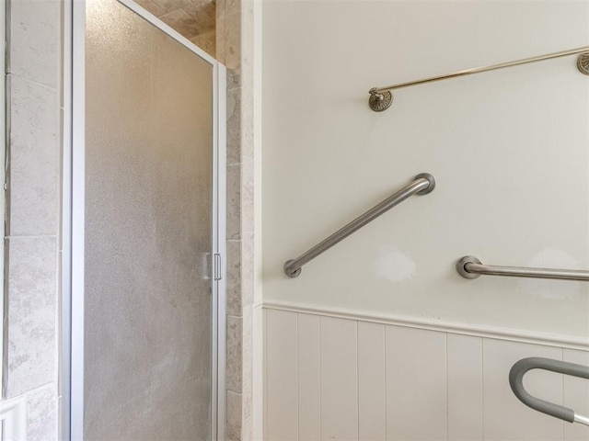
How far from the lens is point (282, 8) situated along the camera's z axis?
1.11m

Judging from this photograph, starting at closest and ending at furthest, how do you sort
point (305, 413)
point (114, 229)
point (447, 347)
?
point (114, 229), point (447, 347), point (305, 413)

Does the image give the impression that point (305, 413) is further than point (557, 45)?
Yes

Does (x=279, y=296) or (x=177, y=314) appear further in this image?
(x=279, y=296)

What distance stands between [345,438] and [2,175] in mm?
1140

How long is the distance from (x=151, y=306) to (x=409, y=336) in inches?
28.9

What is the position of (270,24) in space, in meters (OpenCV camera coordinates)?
(-0.09, -0.73, 1.14)

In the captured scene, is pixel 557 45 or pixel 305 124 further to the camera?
pixel 305 124

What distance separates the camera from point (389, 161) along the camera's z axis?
3.10 ft

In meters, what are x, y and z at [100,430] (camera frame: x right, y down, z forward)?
(-0.44, 0.48, 0.70)

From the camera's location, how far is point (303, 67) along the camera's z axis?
3.53 feet

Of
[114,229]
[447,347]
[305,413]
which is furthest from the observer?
[305,413]

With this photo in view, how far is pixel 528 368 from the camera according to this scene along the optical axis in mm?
682

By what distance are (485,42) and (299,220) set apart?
2.42 feet

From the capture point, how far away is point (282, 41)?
1.11 meters

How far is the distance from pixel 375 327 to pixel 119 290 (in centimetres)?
73

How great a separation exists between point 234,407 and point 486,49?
1346 mm

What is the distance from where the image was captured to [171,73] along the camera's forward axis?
87 centimetres

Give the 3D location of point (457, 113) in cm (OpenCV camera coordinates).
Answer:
(46, -30, 86)

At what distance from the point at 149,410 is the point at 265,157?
0.86 metres

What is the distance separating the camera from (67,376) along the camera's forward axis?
2.05ft

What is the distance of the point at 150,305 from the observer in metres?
0.81

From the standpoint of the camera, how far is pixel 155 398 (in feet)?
2.73
